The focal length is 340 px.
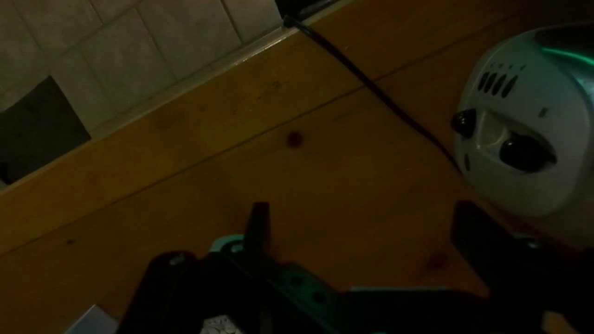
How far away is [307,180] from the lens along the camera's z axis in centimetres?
41.1

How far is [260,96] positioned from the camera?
38.8 centimetres

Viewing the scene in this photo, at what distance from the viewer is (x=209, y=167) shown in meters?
0.430

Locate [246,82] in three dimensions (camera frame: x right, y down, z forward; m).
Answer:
(-0.059, -0.097, 0.386)

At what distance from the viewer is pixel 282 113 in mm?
390

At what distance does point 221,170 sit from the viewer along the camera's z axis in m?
0.429

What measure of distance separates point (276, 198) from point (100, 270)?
0.317 m

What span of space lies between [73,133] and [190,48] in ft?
2.292

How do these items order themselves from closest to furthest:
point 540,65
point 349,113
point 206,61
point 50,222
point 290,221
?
1. point 540,65
2. point 349,113
3. point 290,221
4. point 50,222
5. point 206,61

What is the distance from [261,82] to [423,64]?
17.2cm

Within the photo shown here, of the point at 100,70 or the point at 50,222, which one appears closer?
the point at 50,222

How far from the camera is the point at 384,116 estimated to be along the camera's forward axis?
0.369 metres

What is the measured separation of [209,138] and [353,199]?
0.190 m

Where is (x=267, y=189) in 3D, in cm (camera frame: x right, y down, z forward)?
(-3.9, 2.6, 42.5)

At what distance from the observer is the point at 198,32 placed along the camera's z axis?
1.290 metres

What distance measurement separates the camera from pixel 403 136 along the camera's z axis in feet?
1.221

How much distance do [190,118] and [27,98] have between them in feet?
5.153

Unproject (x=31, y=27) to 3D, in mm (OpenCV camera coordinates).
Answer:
(-1138, -600, 1450)

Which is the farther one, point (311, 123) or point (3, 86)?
point (3, 86)

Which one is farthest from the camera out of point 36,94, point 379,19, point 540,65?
point 36,94

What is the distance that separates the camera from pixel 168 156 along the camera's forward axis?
1.432 ft

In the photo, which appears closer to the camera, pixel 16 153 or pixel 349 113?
pixel 349 113

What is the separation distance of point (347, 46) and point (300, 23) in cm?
5.4
